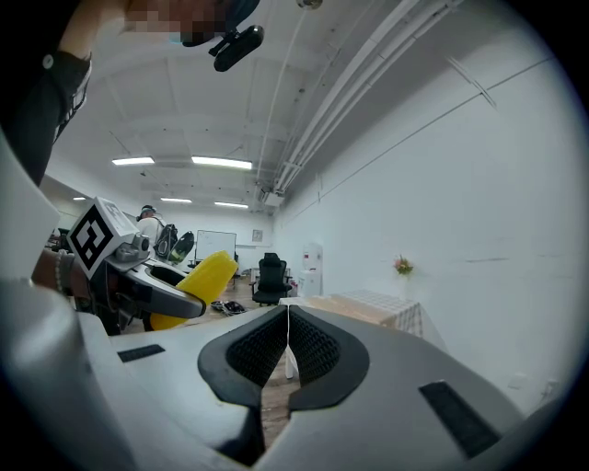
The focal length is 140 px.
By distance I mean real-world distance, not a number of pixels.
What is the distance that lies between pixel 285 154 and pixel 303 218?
149.9 centimetres

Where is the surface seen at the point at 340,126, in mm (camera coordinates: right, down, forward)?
(793, -1868, 1965)

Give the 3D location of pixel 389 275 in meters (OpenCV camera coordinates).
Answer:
(0.881, 0.376, 1.100)

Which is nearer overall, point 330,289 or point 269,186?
point 330,289

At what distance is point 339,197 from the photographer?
1948mm

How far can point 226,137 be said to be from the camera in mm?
2529

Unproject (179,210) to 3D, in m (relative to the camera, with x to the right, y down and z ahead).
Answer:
(-4.640, -0.999, 4.658)

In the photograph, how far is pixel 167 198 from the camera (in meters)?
3.875

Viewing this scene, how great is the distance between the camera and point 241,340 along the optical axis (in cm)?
6.1

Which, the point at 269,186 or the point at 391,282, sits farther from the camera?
the point at 269,186

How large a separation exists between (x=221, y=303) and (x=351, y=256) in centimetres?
238.5

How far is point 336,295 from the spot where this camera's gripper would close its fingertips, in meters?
1.238

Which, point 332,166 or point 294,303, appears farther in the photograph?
point 332,166

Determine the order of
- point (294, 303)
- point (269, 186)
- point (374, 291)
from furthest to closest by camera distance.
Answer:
point (269, 186) → point (374, 291) → point (294, 303)

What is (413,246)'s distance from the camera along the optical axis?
919 millimetres

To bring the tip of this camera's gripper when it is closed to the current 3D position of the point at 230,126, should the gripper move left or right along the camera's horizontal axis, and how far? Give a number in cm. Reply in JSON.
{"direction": "left", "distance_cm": 129.3}

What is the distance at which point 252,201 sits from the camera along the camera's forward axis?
5118 mm

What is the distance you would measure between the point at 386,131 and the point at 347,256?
155.3cm

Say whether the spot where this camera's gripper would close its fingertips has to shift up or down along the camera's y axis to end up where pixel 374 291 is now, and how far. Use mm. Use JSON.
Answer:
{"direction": "down", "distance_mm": 522}

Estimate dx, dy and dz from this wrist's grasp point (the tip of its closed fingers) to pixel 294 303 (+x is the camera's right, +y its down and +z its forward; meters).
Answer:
(0.007, 0.462, 0.871)

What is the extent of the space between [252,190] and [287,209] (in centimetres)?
152.3

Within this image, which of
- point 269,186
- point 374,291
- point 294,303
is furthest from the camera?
point 269,186

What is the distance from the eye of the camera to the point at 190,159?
9.585ft

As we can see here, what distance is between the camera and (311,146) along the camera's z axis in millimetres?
1912

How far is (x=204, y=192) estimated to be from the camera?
4475 millimetres

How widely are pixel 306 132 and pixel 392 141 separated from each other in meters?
1.116

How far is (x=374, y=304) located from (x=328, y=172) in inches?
84.12
